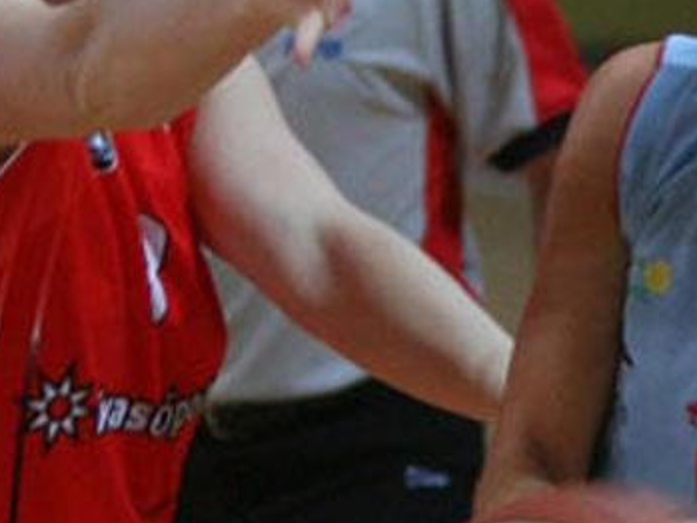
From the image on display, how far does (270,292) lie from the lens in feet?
21.7

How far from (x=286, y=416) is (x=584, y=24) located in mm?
22153

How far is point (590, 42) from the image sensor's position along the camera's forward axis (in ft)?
101

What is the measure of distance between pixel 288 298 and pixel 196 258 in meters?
0.30

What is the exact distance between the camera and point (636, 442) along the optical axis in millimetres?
5743

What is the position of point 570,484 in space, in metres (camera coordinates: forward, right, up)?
(5.66, 0.20, -0.20)

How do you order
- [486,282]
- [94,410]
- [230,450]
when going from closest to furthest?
[94,410] → [230,450] → [486,282]

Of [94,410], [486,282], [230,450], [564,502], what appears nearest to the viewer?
[564,502]

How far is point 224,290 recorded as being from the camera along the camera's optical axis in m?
8.57

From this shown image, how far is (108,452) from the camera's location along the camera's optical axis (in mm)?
6043

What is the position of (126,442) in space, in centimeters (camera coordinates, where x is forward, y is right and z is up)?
(608, -21, -17)

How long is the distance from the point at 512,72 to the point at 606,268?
2.99 meters

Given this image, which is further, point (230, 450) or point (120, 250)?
point (230, 450)

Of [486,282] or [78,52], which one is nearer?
[78,52]

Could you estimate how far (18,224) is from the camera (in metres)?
5.84

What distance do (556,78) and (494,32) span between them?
0.11 metres

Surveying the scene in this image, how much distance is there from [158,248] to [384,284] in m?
0.45

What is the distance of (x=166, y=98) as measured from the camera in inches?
206

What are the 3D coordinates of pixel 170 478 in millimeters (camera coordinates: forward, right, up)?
(6284, -176, -215)

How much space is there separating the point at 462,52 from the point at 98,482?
275 centimetres

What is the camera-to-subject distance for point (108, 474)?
607 centimetres

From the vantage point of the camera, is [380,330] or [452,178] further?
[452,178]

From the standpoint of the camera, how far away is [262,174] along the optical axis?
651 cm
